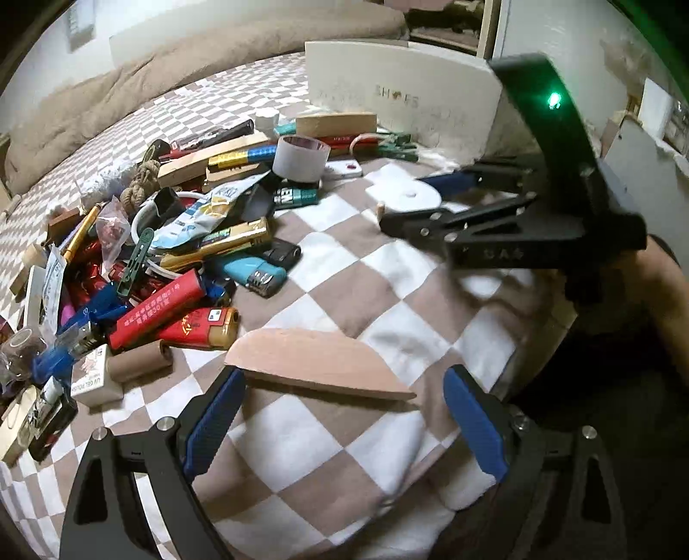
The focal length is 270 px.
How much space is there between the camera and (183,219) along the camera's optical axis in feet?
0.558

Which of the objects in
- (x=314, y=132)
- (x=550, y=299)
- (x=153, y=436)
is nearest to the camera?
(x=153, y=436)

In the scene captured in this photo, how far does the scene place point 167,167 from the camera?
20.8 centimetres

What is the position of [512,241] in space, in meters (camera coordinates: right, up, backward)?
(0.079, 0.025, -0.101)

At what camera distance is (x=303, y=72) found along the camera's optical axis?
507 mm

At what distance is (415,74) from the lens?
196mm

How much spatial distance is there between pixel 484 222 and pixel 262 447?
0.534ft

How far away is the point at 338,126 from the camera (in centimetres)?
22.1

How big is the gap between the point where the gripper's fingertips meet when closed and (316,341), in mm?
21

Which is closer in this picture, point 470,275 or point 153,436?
point 153,436

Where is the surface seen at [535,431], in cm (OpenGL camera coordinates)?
(6.3, -4.4, -6.1)

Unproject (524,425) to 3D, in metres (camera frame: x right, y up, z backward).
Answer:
(0.061, -0.043, -0.065)

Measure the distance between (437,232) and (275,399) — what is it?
12.5 cm

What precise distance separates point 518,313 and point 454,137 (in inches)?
7.52

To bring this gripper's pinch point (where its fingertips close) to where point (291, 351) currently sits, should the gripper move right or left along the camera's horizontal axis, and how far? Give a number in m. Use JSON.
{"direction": "left", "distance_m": 0.022}

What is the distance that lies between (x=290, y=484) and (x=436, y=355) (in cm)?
9.6

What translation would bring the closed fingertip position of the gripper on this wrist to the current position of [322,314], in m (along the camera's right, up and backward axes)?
(-0.010, 0.025, -0.010)

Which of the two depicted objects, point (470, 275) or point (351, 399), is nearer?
point (351, 399)

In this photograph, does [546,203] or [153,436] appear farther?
[546,203]

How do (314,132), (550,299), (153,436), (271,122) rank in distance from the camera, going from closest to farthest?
1. (153,436)
2. (550,299)
3. (314,132)
4. (271,122)

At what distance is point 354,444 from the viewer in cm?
10.6

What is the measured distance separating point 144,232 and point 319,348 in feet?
0.494

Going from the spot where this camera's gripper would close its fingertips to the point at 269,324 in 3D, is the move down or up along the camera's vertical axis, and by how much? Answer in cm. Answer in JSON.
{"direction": "up", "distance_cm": 2.0}

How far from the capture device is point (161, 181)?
0.669ft

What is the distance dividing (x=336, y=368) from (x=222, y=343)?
0.203 ft

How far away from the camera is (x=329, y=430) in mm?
109

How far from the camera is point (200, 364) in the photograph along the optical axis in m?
0.126
